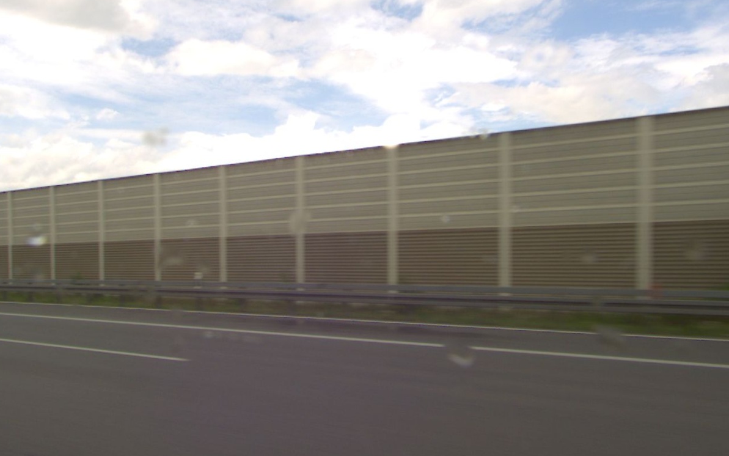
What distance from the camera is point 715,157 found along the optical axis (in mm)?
18041

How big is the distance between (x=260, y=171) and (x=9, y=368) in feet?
56.4

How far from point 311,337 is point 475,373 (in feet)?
15.9

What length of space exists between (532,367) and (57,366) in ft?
23.7

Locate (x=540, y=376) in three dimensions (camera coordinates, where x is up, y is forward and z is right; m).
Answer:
(-1.98, 8.50, 2.40)

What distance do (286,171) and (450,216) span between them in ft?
23.3

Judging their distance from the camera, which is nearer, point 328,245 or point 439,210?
point 439,210

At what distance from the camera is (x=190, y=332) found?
13.3 metres

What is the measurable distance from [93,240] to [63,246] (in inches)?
89.4

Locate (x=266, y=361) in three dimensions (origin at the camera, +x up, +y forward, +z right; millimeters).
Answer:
(-2064, 9436, -1578)

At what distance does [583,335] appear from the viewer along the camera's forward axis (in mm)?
13588

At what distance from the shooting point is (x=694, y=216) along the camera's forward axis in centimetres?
1821

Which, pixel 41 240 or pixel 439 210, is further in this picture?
pixel 41 240

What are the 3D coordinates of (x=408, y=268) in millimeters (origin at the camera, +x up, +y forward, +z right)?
(-1409, 21768, 1520)

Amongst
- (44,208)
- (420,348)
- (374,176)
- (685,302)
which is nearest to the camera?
(420,348)

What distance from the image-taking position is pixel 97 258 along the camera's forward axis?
29348mm

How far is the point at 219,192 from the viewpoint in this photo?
85.5ft

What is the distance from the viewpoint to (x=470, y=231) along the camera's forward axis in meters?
20.8

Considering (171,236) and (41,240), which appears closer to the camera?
(171,236)

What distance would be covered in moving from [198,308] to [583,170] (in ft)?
44.3

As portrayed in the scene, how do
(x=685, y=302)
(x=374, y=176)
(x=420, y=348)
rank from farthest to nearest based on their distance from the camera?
(x=374, y=176) → (x=685, y=302) → (x=420, y=348)

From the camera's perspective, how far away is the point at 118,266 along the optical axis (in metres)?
28.6

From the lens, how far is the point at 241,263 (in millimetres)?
25114
